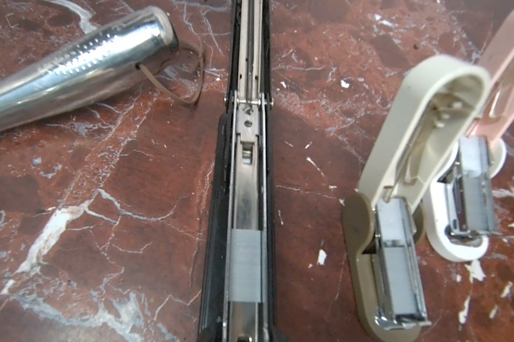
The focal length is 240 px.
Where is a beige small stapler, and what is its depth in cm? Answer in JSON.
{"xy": [388, 215], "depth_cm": 11.6}
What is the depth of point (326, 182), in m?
0.14
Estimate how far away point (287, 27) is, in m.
0.18
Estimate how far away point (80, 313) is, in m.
0.12
